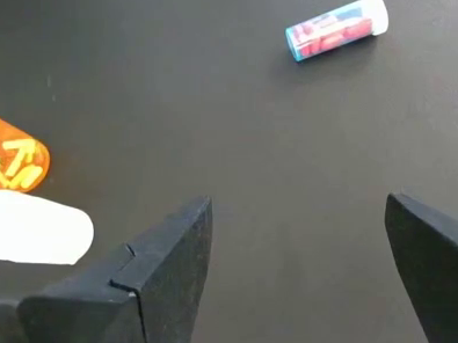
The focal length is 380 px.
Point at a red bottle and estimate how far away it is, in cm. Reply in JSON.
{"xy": [335, 24], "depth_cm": 24.2}
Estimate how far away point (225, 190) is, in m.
0.232
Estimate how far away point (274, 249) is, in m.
0.217
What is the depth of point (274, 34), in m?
0.265
